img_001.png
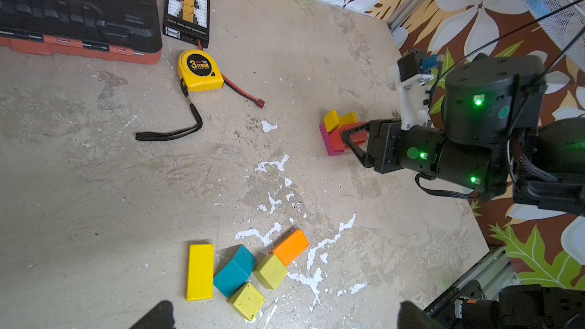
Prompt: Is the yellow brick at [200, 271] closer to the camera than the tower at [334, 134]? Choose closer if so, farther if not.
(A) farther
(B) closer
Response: (B)

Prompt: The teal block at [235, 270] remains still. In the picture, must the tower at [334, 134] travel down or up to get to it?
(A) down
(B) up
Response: (A)

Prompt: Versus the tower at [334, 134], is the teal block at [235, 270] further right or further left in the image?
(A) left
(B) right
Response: (A)

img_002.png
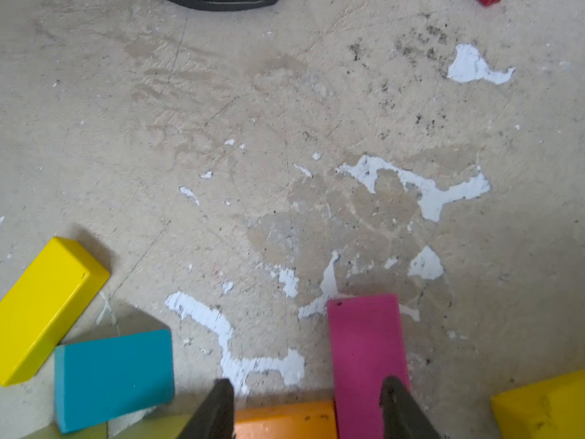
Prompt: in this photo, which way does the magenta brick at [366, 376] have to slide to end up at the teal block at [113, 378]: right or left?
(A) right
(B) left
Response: (B)

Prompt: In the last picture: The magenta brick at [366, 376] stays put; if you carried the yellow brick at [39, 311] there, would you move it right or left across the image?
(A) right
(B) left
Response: (A)

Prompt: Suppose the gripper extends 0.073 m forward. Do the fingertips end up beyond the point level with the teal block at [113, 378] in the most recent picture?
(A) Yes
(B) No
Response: (A)

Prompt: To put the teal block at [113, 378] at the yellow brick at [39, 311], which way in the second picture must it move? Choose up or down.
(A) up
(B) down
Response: (A)

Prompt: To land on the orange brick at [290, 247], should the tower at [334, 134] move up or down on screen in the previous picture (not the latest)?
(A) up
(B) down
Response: (B)

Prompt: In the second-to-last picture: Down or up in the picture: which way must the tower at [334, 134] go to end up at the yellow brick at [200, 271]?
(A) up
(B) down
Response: (B)

